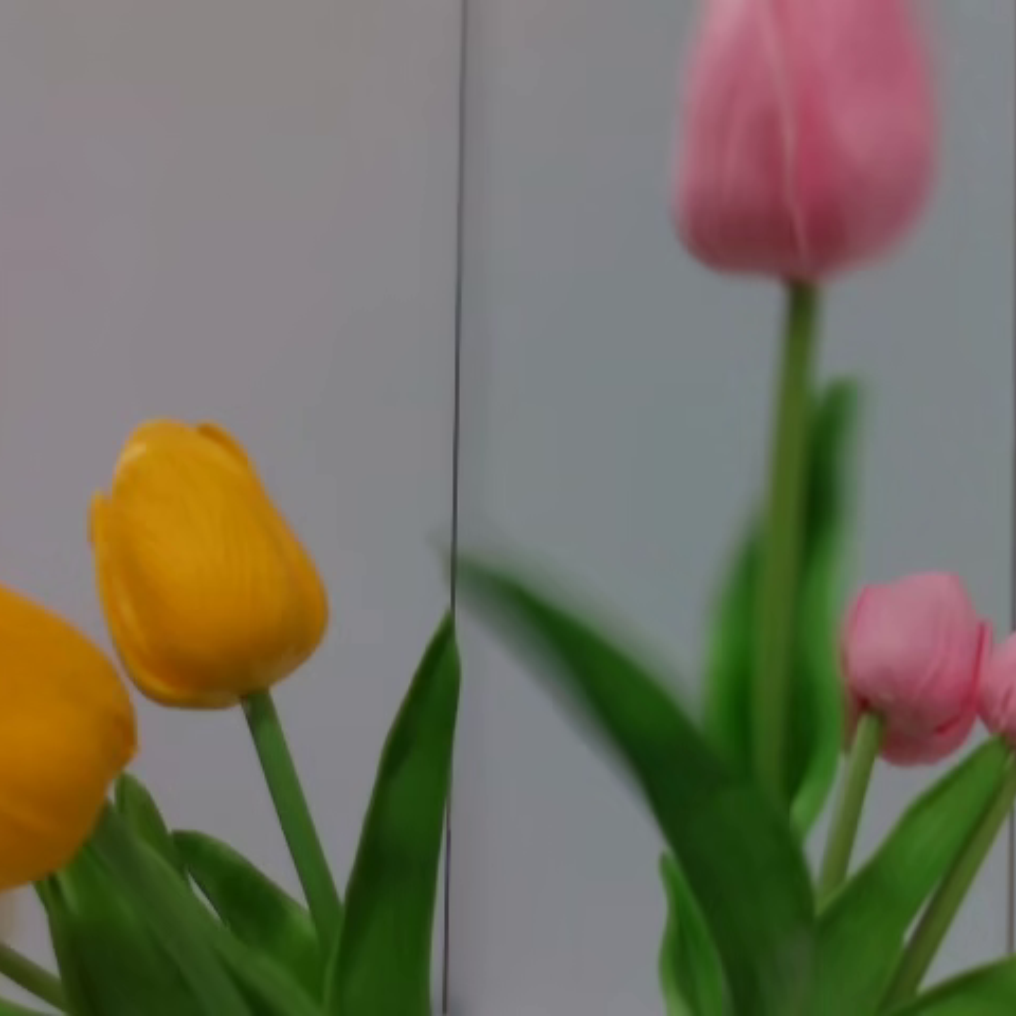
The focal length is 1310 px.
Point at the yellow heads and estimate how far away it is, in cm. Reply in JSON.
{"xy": [208, 559], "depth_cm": 19.7}
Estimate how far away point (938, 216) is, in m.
0.552
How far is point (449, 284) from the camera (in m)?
0.797
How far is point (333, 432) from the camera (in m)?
0.767
